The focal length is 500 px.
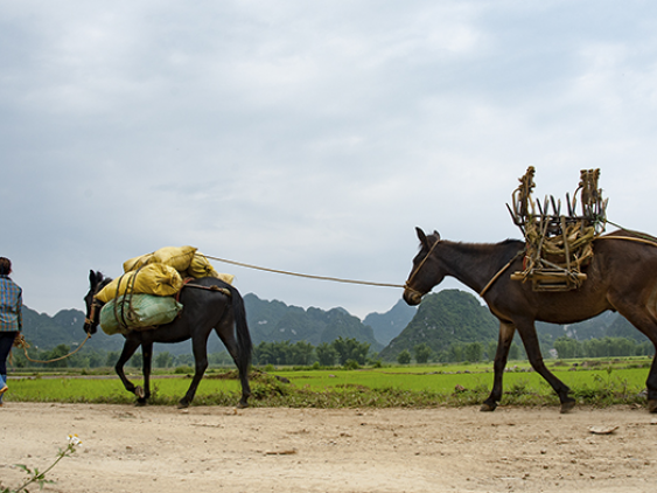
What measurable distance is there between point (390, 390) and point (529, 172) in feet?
14.3

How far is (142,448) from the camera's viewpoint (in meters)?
4.71

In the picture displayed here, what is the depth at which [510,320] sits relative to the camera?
23.2 ft

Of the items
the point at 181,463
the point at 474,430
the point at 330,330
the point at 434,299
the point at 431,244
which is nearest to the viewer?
the point at 181,463

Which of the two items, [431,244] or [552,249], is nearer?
[552,249]

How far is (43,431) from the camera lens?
5.21 metres

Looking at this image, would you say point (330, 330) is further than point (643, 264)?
Yes

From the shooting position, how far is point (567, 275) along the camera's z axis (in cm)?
627

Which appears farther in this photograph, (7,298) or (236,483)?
(7,298)

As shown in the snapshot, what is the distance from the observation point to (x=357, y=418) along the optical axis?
6.43 metres

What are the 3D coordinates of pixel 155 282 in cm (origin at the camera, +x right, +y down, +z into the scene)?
(-267, 55, 784)

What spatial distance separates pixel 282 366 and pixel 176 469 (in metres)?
28.7

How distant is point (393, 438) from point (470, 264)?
3346 millimetres

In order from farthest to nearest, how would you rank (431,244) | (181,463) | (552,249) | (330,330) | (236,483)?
(330,330) → (431,244) → (552,249) → (181,463) → (236,483)

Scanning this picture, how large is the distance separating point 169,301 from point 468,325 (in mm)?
50239

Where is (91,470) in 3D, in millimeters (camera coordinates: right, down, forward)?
(-1784, 1687, 3836)

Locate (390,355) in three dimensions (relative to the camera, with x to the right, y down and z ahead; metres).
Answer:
(6.18, 10.87, 49.86)

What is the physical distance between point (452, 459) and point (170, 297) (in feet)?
17.5

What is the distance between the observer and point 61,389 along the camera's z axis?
10.9 meters

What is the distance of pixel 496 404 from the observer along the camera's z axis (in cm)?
692

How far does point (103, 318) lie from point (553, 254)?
6844mm

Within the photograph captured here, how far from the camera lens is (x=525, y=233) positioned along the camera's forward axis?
691cm

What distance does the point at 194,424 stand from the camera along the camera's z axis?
6.06 m
